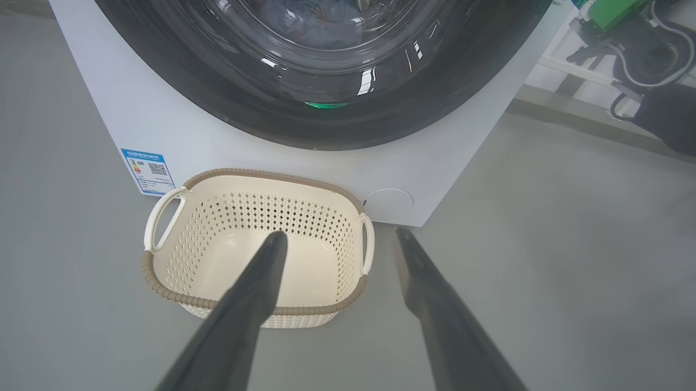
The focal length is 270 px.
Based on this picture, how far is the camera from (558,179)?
2.862 feet

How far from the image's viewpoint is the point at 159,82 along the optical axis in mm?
326

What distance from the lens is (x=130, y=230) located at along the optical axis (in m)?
0.46

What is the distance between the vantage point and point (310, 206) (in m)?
0.47

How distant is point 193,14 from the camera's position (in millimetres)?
272

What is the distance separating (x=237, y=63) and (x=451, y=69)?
245mm

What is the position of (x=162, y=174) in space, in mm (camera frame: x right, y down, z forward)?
(-319, -27, 449)

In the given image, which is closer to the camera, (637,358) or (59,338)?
(59,338)

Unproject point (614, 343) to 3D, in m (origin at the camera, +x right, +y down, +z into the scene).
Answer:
(0.536, 0.309, 0.500)

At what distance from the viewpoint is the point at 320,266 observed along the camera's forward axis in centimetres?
49.3

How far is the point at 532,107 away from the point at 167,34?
55.48 inches

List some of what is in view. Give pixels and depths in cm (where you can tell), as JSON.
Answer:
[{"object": "clothes", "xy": [321, 21]}, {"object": "basket", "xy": [271, 178], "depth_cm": 43.8}, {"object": "washing machine door", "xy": [326, 124], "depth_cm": 33.8}, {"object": "blue label", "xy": [147, 171], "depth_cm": 44.1}]

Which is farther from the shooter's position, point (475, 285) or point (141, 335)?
point (475, 285)

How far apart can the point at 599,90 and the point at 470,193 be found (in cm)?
124.0

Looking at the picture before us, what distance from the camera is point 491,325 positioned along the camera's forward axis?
1.561 ft

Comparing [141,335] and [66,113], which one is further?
[66,113]

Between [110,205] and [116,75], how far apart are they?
0.929 ft

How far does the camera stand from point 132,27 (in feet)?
0.83
